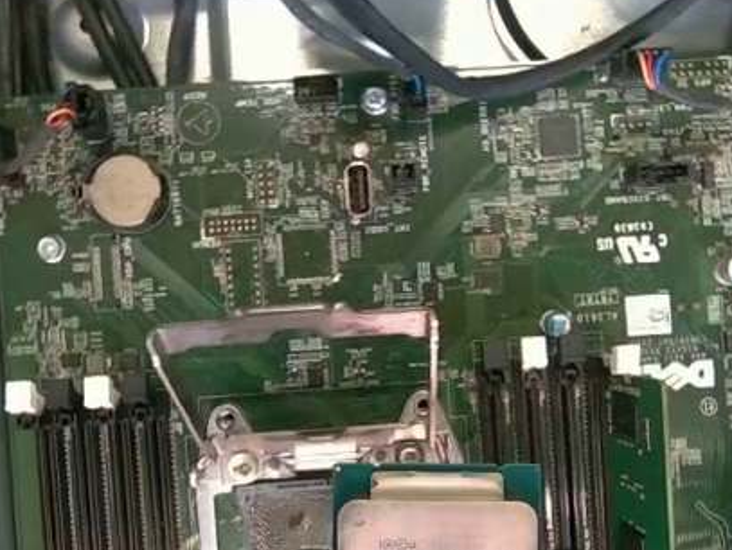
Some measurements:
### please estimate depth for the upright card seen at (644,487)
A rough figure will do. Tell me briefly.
Approximately 7 inches.

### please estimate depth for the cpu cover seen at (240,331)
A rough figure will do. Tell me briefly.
Approximately 8 inches.

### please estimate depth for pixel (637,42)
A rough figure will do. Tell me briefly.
Approximately 8 inches.

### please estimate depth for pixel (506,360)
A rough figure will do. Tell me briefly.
Approximately 7 inches.

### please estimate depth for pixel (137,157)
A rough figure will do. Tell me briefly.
Approximately 8 inches.

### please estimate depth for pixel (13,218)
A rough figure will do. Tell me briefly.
Approximately 8 inches.

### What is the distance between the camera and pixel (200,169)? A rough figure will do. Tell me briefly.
It's 8 inches away.

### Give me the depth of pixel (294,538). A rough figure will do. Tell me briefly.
8 inches.

